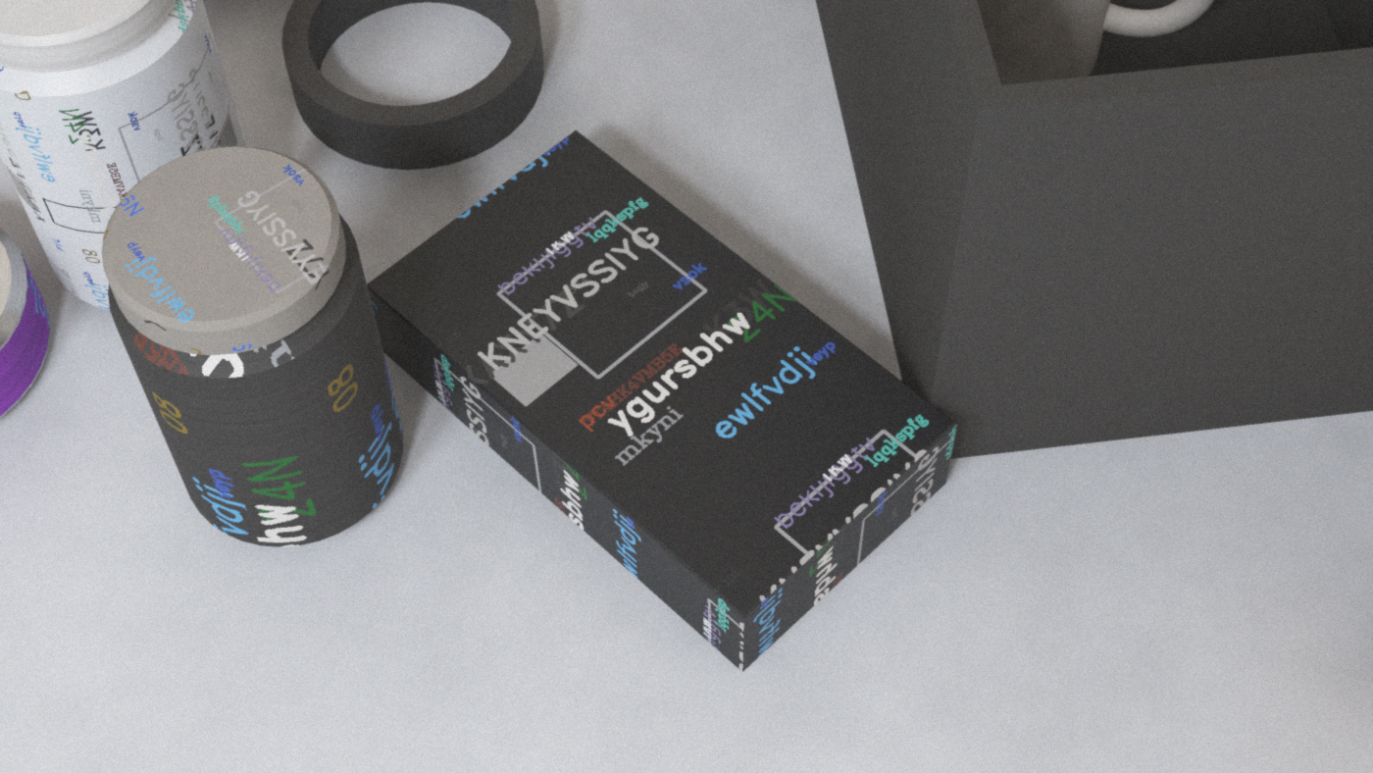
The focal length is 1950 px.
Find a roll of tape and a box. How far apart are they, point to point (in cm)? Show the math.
Roll of tape: pixel (412, 126), depth ≈ 69.4 cm
Box: pixel (663, 393), depth ≈ 61.2 cm
Gap across the image ≈ 13.1 cm
Depth gap = 69.4 - 61.2 = 8.2 cm
Straight-line distance = √(gap across the image² + depth gap²) = √(13.1² + 8.2²) = 15.5 cm
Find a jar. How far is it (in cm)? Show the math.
Location: (255, 343)
Edges: (145, 393), (369, 298)
Apparent span = √((369 - 145)² + (393 - 298)²) = 243 px
True span ≈ 6.9 cm
Depth = focal length × true span / apparent span = 1950 × 6.9 / 243 = 55.4 cm
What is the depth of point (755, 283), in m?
0.64
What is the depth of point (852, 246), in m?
0.69
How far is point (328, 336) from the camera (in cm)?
54.9
